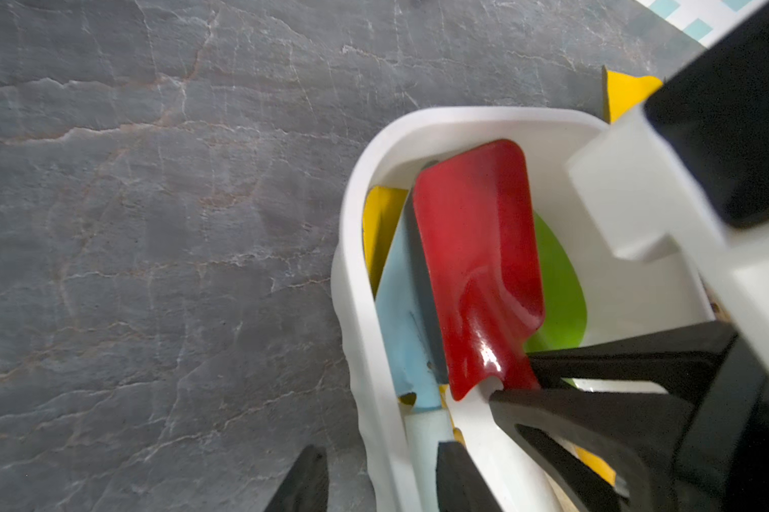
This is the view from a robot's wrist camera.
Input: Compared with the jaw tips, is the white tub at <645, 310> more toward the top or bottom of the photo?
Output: The white tub at <645, 310> is nearer the top of the photo than the jaw tips.
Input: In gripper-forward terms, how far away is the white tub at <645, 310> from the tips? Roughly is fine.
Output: Roughly 0.09 m.
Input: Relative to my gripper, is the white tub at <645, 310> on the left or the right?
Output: I'd say right.
